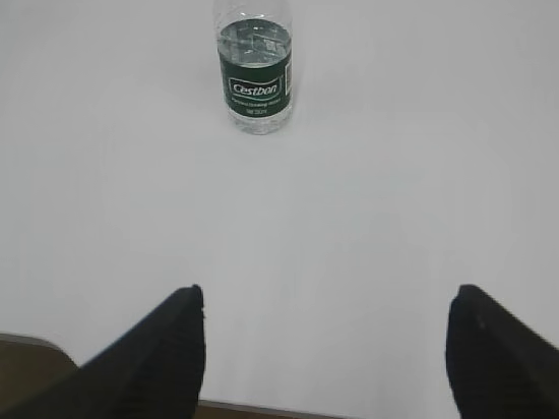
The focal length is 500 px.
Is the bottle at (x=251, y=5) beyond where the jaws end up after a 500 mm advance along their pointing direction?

No.

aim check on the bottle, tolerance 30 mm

No.

